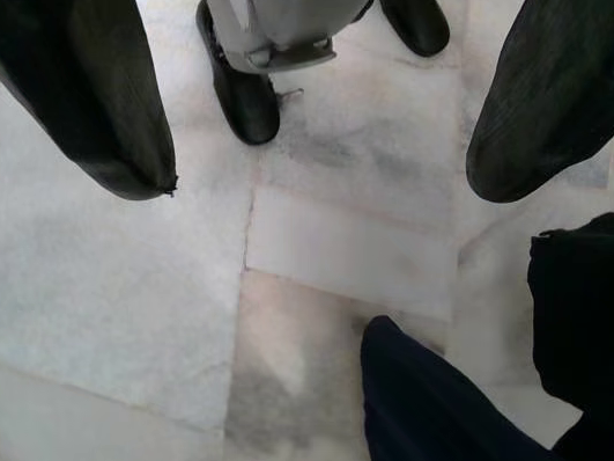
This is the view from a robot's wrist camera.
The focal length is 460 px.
Ranking the spot at (178, 37) and the spot at (511, 214) by distance from the camera, which comes out farther? The spot at (511, 214)
Tell me the distance from the viewpoint to the marble floor near (94, 311). Roughly is fine. Don't use digits. Fifty-seven centimetres
Where along the depth axis is the spot at (245, 277), counting from the camera? Roughly is fine. Don't use digits. Fifty-nine centimetres
What distance separates the spot at (238, 301) from the camera? Roughly is fine. Don't use digits. Fifty-nine centimetres
